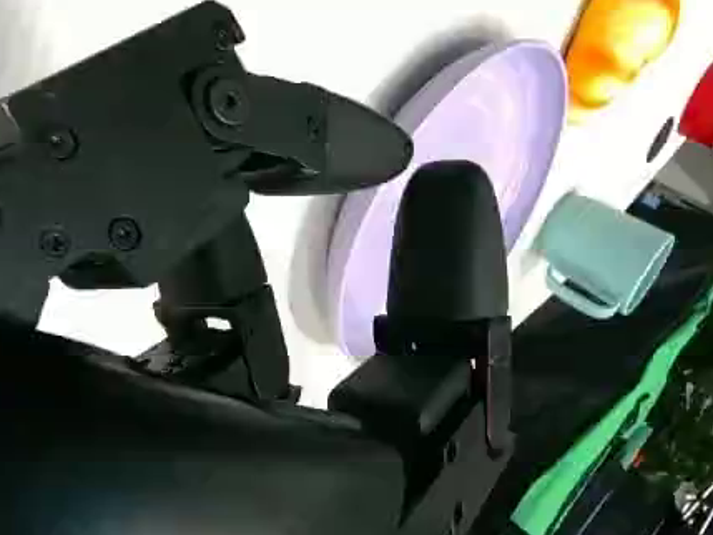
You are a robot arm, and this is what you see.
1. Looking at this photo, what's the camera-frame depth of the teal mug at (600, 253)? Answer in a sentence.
The camera sees the teal mug at (600, 253) at a depth of 52.6 centimeters.
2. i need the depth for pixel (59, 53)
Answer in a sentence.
Relative to the camera, pixel (59, 53) sits at a depth of 17.5 centimeters.
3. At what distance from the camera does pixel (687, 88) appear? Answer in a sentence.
Measured from the camera, pixel (687, 88) is 70.2 centimeters away.
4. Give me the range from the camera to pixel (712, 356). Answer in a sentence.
Looking through the camera, pixel (712, 356) is about 402.2 centimeters away.
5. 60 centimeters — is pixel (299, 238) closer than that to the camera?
yes
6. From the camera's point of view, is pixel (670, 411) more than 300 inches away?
no
